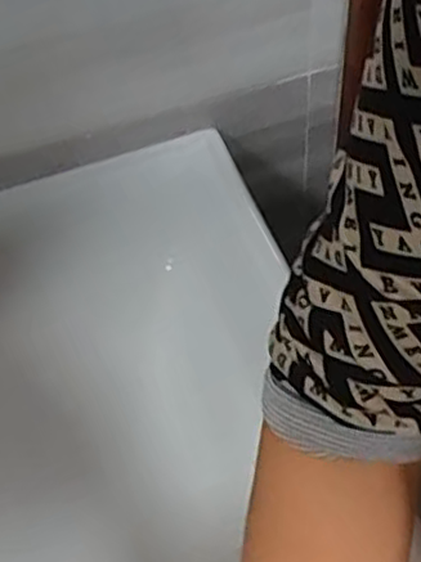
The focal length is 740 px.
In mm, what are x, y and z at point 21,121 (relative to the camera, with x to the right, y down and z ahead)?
(-142, -120, 559)

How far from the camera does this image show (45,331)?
60.8 cm

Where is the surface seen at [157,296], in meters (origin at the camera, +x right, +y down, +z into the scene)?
(-0.043, 0.011, 0.637)

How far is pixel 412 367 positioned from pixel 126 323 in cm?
37.0

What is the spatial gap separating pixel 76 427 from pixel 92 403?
2.1cm

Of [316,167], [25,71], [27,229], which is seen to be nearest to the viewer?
[25,71]

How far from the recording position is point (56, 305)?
0.608 meters

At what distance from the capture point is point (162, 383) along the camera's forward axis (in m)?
0.642

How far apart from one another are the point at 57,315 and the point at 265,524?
0.310 meters

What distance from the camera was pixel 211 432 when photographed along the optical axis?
0.639 metres

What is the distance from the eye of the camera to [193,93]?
0.601m

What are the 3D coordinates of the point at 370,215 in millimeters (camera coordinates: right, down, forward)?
(59, -24, 267)

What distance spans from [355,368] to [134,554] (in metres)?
0.381

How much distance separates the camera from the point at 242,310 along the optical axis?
65.3cm

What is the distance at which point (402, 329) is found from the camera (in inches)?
11.04

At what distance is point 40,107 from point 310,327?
1.089 feet

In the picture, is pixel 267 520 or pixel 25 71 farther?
pixel 25 71

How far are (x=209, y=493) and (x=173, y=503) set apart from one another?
29 mm

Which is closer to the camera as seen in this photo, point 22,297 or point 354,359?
point 354,359

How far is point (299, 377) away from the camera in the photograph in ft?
1.066

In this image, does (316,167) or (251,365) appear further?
(316,167)

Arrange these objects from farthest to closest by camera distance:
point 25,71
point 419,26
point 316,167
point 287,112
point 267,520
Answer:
point 316,167 → point 287,112 → point 25,71 → point 267,520 → point 419,26

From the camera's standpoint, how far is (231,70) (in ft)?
1.958
